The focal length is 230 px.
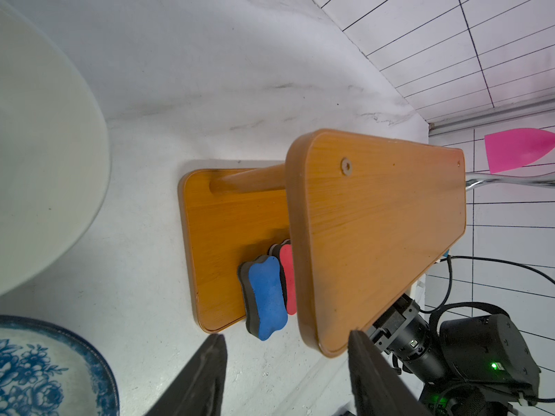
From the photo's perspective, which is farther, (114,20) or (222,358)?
(114,20)

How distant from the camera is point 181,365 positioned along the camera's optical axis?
7.82 inches

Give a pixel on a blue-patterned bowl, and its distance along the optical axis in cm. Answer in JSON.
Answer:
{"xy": [19, 371], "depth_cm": 12.8}

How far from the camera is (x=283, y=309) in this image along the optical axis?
22.6 cm

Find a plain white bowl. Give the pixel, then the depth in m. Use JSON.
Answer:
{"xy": [8, 162], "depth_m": 0.132}

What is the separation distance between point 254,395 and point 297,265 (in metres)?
0.22

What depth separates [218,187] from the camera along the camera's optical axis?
0.21 metres

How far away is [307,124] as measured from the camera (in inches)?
12.23

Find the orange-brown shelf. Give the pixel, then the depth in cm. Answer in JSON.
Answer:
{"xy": [379, 231], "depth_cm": 13.7}

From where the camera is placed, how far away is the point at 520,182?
1.408 ft

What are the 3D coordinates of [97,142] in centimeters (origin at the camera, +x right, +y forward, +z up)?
(-8.8, 11.4, 3.0)

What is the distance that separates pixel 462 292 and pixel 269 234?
2.087 feet

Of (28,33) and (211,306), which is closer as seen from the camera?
(28,33)

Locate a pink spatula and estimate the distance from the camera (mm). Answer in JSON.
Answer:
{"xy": [527, 148], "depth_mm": 469}

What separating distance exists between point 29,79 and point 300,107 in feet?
0.82

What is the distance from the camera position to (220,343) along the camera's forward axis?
0.298 feet

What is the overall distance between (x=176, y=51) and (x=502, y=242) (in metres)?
0.76

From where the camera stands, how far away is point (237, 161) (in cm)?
23.7

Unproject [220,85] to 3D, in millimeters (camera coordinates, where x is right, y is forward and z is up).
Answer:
(-55, 225, 110)

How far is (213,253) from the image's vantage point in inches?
8.27

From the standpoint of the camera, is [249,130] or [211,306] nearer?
[211,306]
